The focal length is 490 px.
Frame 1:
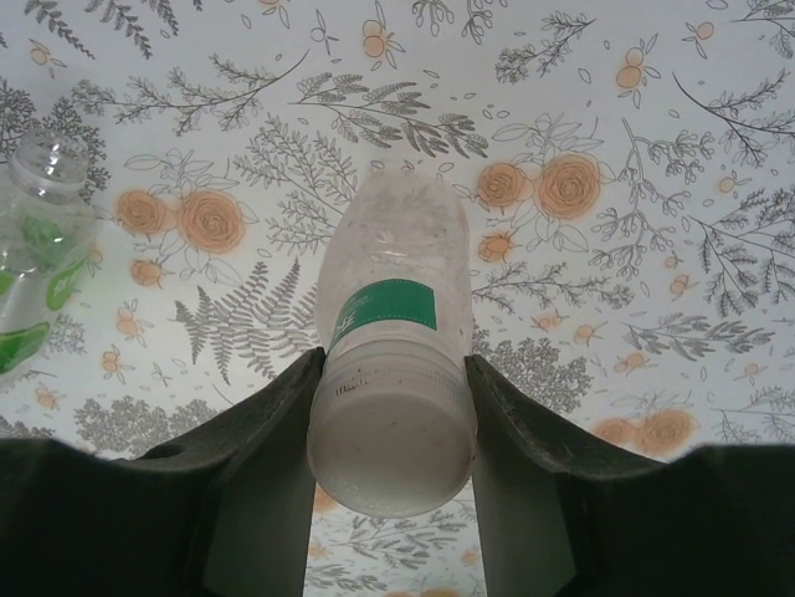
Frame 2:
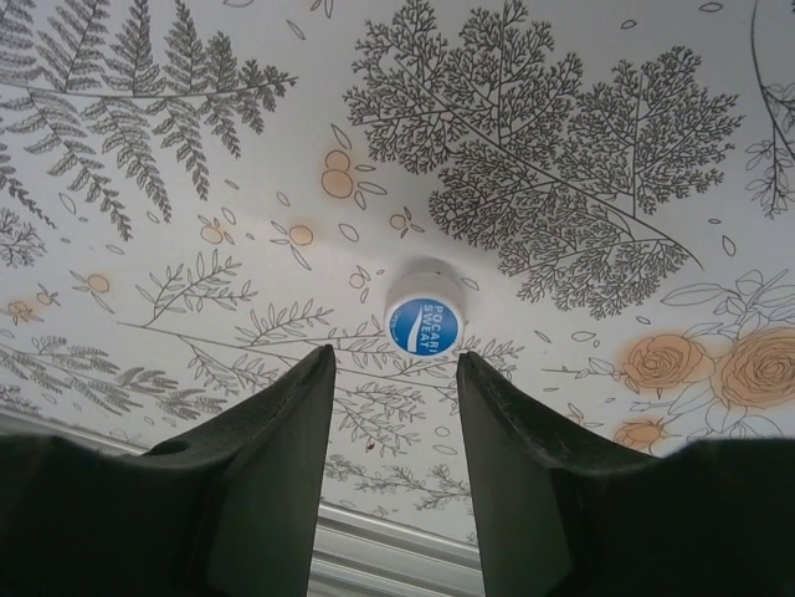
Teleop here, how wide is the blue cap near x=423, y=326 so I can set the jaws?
Roughly 2.6 centimetres.
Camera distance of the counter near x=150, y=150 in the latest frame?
About 16.7 centimetres.
